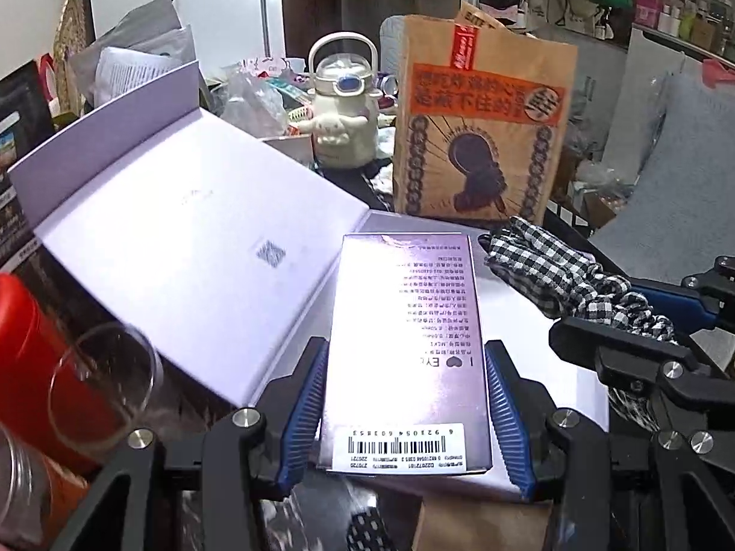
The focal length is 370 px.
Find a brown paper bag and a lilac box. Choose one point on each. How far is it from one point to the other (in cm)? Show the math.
Brown paper bag: at (485, 100), depth ≈ 28.8 cm
Lilac box: at (405, 407), depth ≈ 10.0 cm
Difference in the image plane ≈ 18.6 cm
Depth difference = 28.8 − 10.0 = 18.8 cm
Distance = √(difference in the image plane² + depth difference²) = √(18.6² + 18.8²) = 26.4 cm
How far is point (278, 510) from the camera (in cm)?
19.3
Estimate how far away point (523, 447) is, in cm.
7.1
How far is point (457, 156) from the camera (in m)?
0.322
